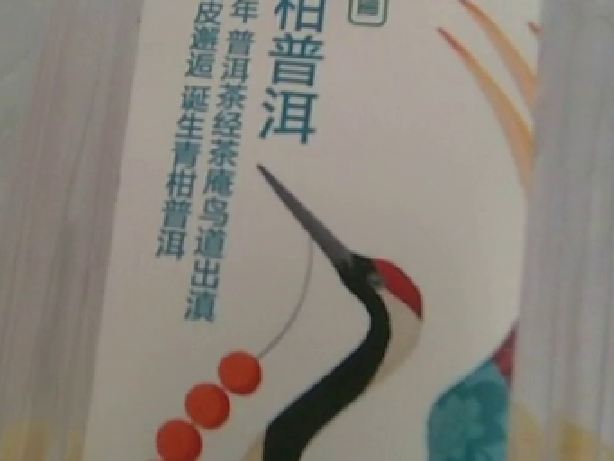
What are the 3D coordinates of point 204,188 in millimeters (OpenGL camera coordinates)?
(-9, 4, -60)

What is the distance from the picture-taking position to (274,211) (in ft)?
0.199

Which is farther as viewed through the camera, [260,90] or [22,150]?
[22,150]

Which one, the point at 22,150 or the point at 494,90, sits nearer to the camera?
the point at 494,90

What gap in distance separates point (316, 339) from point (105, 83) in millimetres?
29

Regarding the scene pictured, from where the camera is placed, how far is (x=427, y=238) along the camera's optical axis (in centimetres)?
6.2

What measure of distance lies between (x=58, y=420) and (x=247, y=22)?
0.038m

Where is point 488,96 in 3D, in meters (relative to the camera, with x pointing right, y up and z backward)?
(0.016, 0.012, -0.063)

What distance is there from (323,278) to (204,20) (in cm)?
2.5

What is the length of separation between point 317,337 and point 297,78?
0.022 m

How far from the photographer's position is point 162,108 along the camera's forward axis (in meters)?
0.060

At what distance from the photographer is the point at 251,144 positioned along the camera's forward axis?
6.1 cm

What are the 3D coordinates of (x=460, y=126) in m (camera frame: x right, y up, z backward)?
(0.013, 0.009, -0.063)

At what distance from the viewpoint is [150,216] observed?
0.059 m

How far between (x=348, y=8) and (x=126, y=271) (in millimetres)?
30

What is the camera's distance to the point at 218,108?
0.061 metres

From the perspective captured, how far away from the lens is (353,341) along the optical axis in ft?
0.197

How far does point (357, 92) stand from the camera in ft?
0.206

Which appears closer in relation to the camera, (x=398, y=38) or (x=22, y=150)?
(x=398, y=38)

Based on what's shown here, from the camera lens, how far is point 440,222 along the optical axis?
6.2cm
